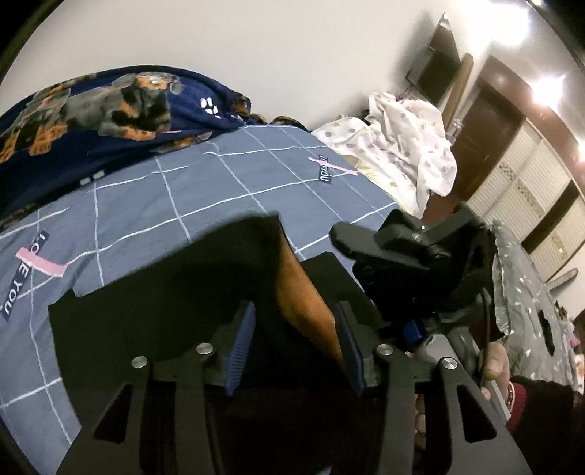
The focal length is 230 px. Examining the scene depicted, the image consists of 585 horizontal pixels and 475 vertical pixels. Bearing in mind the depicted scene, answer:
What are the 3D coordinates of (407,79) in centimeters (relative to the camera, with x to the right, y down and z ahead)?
(66.6, -97.6, 90.7)

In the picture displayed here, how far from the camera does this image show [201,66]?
1.215 feet

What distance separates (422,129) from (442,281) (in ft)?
3.30

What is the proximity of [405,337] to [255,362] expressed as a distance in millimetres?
136

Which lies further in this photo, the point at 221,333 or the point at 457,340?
the point at 457,340

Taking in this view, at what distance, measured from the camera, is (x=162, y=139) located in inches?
12.51

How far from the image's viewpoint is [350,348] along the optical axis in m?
0.08

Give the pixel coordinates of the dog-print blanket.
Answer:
[95, 106]

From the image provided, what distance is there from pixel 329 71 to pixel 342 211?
0.63 metres

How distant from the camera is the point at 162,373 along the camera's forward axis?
0.06 meters

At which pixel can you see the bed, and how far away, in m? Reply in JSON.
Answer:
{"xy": [227, 183], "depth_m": 0.351}

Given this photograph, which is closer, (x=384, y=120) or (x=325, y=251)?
(x=325, y=251)

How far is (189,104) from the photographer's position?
331 mm

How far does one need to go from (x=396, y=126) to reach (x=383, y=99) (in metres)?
0.16

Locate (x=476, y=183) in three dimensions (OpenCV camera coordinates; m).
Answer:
(3.078, -1.080, 2.729)

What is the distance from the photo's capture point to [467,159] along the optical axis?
2666 millimetres

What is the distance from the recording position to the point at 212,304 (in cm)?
21.0

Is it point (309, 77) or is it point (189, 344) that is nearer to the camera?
point (189, 344)

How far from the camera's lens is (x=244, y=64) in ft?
1.45
